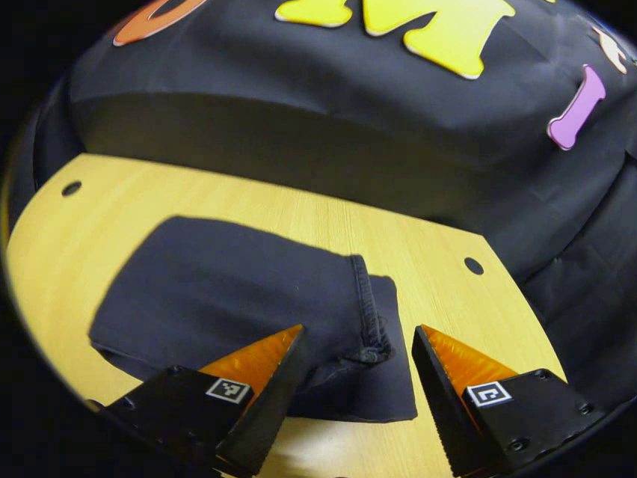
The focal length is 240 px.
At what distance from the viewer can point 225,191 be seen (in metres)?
0.39

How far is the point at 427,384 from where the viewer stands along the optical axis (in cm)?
9.6

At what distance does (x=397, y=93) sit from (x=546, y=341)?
60.5cm

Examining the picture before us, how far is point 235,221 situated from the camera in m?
0.35

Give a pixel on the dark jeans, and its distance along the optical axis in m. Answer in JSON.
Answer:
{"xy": [229, 292], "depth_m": 0.240}

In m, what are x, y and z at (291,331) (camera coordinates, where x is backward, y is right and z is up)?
(-0.148, -0.021, -0.069)

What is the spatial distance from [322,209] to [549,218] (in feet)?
2.12

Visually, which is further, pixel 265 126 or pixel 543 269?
pixel 543 269

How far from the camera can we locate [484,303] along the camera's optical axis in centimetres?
33.8

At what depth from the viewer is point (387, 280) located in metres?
0.32

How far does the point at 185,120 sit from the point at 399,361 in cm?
48.2

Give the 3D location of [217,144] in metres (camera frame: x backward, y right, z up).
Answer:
(-0.349, -0.179, 0.174)

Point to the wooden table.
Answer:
[79,225]

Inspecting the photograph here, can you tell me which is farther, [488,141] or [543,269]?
[543,269]

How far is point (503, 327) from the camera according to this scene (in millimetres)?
298

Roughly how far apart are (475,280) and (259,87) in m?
0.53

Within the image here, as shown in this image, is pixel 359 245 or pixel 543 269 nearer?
pixel 359 245

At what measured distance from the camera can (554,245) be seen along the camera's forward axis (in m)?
0.50

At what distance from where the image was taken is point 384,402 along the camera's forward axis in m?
0.17
